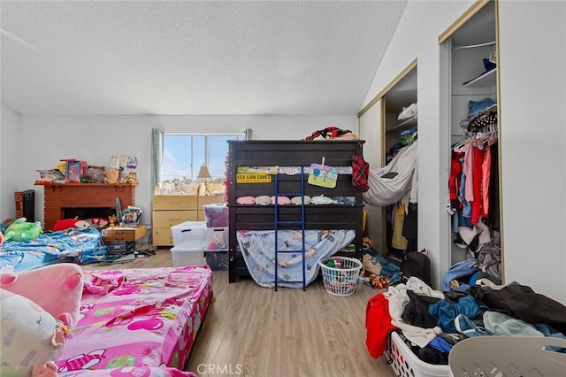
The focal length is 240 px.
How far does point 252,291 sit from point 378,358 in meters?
1.31

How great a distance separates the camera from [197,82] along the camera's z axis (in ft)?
12.6

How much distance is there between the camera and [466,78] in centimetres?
224

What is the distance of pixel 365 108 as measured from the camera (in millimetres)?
4199

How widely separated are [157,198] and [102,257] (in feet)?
3.87

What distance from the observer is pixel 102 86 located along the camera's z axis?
12.8ft

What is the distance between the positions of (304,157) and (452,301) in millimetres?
1702

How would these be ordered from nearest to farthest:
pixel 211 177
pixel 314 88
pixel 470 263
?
1. pixel 470 263
2. pixel 314 88
3. pixel 211 177

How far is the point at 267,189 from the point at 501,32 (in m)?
2.13

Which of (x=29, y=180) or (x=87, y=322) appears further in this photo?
(x=29, y=180)

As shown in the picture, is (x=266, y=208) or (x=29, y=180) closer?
(x=266, y=208)

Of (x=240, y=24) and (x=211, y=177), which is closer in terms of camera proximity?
(x=240, y=24)

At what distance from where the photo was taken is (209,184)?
4.62 meters

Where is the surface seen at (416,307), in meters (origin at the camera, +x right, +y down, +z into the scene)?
(0.78, 0.69, 1.42)

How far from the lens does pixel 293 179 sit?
2.60 metres

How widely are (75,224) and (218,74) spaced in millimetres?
3470

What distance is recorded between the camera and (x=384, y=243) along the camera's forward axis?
3.45 m

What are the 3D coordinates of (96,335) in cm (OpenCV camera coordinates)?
(-91, 72, 119)

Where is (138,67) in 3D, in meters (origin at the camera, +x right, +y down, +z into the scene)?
(-2.10, -1.75, 3.53)

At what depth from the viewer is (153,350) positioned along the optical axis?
1.10 metres

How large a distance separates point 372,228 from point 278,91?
271 cm

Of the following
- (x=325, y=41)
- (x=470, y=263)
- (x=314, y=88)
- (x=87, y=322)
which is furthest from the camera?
(x=314, y=88)

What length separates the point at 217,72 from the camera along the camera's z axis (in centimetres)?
365
